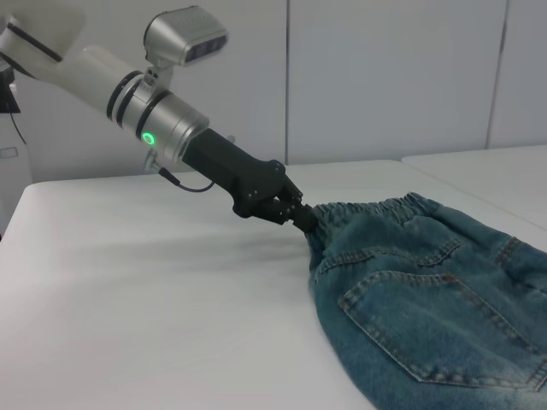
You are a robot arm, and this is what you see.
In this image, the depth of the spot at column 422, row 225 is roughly 52.6 cm.
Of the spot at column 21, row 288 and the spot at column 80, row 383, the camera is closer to the spot at column 80, row 383.
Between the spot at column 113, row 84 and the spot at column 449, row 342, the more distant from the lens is the spot at column 113, row 84.
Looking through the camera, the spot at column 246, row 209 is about 47.8 cm away.
